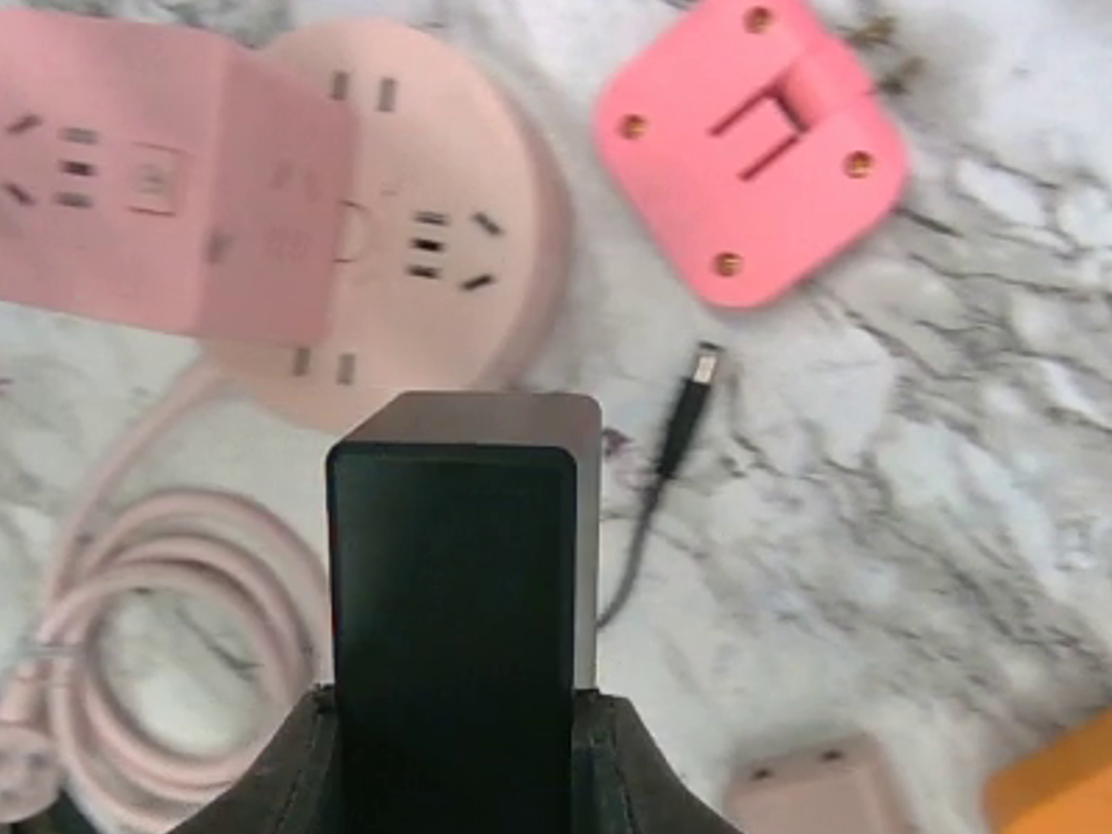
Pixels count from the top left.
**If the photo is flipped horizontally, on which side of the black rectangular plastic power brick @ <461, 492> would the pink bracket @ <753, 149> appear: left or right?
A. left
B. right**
A.

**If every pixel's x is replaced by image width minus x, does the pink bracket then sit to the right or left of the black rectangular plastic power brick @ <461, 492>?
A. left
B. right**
A.

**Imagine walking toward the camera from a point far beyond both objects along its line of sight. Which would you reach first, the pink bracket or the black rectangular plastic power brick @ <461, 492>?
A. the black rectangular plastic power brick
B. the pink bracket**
B.

